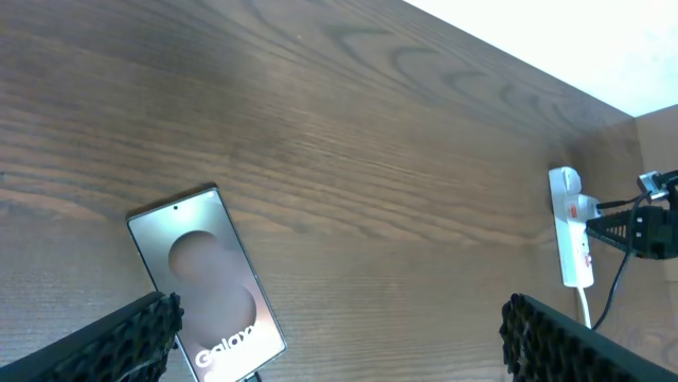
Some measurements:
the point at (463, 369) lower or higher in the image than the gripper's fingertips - lower
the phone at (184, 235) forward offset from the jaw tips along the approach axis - 6.8 inches
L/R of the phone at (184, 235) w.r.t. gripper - left
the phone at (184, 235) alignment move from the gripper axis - left 5.2 inches / down 3.5 inches
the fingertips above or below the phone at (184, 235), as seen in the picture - below
